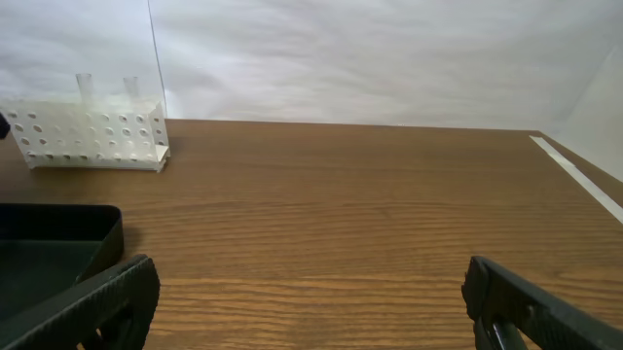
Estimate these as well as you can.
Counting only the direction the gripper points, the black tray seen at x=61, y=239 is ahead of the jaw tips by 181 millimetres.
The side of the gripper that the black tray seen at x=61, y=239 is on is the left.
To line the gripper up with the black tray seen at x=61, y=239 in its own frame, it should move 261 millimetres left and 138 millimetres down.
